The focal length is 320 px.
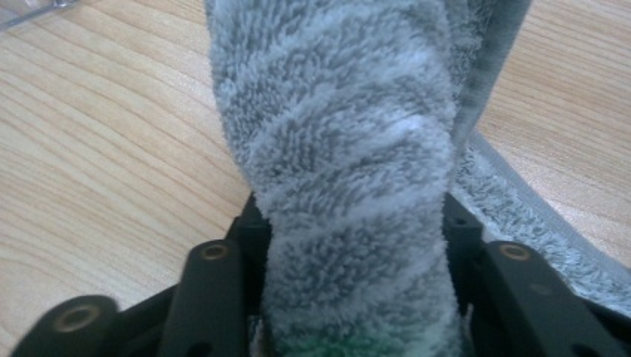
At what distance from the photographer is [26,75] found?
14.5 centimetres

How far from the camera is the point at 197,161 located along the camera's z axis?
129 millimetres

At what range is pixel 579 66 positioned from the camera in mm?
122

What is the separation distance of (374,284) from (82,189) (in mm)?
127

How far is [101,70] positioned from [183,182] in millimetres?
67

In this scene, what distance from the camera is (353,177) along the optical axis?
0.062 metres

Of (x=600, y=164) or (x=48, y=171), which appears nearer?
(x=600, y=164)

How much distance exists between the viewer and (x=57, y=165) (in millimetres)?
134

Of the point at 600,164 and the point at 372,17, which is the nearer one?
the point at 372,17

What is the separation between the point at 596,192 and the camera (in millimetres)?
112

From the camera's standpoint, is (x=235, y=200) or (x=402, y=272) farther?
(x=235, y=200)

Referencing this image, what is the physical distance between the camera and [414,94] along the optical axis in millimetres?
60

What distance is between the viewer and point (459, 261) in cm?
7.5

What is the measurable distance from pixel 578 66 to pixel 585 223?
0.196 feet

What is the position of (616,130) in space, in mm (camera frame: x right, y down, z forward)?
(108, -17, 115)

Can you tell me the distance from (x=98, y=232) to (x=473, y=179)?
0.137m

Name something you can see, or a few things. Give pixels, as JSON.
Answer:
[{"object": "grey striped towel", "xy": [350, 171]}]

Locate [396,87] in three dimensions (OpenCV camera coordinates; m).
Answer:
(0.015, -0.017, 0.060)
